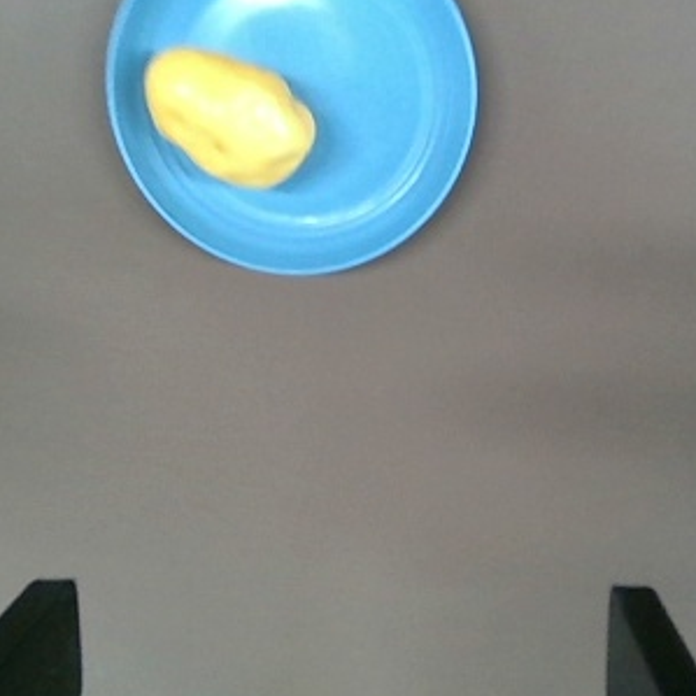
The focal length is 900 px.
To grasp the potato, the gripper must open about 0.060 m.
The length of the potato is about 0.088 m.
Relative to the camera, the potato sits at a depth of 0.451 m.
